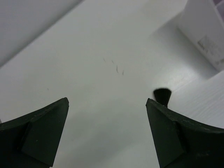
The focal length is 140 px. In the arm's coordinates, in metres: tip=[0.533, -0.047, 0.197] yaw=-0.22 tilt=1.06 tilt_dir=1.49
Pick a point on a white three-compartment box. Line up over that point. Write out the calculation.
White three-compartment box: at (205, 33)
Going straight down, the gripper lands at: (128, 104)
Offset right in the image ≈ 0.151 m
Offset up in the image ≈ 0.126 m
Image right, in the arm's axes = (cos(yaw), sin(yaw)) = (cos(-0.22), sin(-0.22)) = (0.976, -0.218)
Image up, in the arm's axes = (-sin(yaw), cos(yaw)) = (0.218, 0.976)
Move = offset right * image right + offset up * image up = 0.151 * (0.976, -0.218) + 0.126 * (0.218, 0.976) = (0.175, 0.090) m
Target = tip + move = (0.533, -0.047) + (0.175, 0.090) = (0.708, 0.043) m
Length of the move = sqrt(0.175^2 + 0.090^2) = 0.197 m
Lined up before the move (within 0.02 m)? 0.197 >= 0.02, so no
